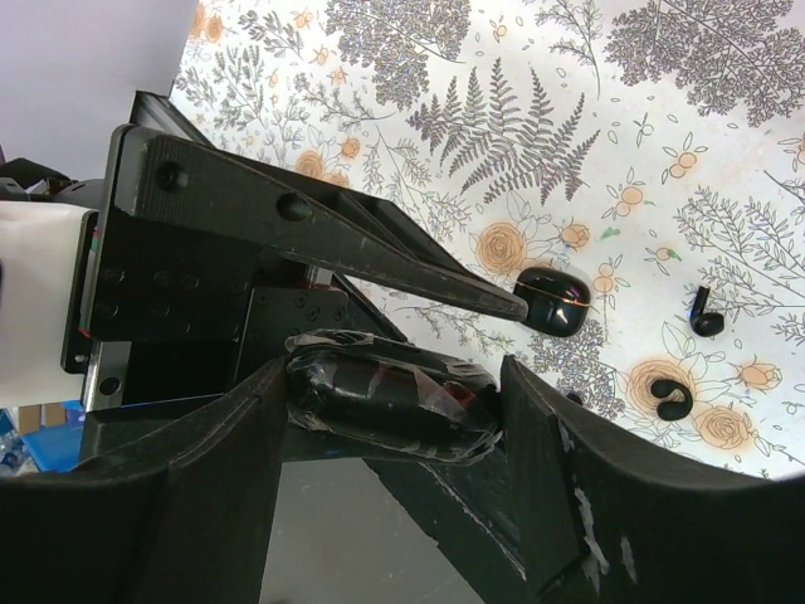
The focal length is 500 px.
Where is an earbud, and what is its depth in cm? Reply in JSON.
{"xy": [708, 324], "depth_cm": 29.6}
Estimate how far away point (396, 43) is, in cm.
41.4
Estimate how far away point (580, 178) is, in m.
0.340
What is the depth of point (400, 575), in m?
0.471
